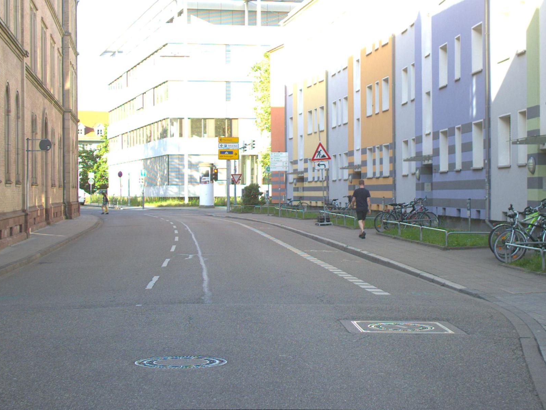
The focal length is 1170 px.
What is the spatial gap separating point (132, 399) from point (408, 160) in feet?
129

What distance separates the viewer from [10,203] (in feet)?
102

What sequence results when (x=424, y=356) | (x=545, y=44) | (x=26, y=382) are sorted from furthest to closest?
1. (x=545, y=44)
2. (x=424, y=356)
3. (x=26, y=382)

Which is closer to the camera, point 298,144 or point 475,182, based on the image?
point 475,182

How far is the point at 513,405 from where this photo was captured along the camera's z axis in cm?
834

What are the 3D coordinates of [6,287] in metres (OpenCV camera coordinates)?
(-4.46, 1.37, 19.55)

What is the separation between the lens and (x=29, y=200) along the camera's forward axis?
1435 inches

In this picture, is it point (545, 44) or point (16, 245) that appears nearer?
point (545, 44)

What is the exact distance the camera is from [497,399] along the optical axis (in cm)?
862

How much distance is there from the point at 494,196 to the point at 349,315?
1965 cm

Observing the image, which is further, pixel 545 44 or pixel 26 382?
pixel 545 44

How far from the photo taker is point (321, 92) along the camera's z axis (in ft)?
224

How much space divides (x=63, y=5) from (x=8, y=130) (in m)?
24.3

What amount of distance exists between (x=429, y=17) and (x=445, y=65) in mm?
3547

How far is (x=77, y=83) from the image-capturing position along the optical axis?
63.9m

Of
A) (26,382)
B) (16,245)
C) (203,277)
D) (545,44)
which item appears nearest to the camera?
(26,382)

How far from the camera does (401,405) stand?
809cm

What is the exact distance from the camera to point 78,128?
6403 centimetres

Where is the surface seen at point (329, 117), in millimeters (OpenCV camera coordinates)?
(3184, -4897, 65881)

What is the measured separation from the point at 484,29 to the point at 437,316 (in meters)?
21.2

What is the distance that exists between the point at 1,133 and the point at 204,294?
13.4 m

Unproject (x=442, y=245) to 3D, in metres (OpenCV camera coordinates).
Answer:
(4.22, 1.00, 29.19)

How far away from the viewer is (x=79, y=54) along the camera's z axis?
64.0 m
